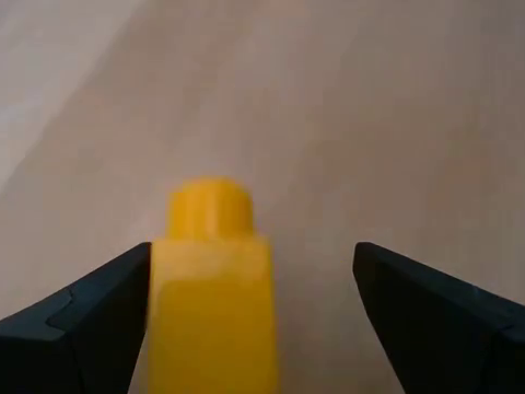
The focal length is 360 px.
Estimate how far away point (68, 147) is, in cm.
13.1
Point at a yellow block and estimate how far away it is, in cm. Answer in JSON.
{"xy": [209, 289], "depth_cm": 9.1}
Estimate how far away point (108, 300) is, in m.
0.072
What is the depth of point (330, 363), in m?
0.112
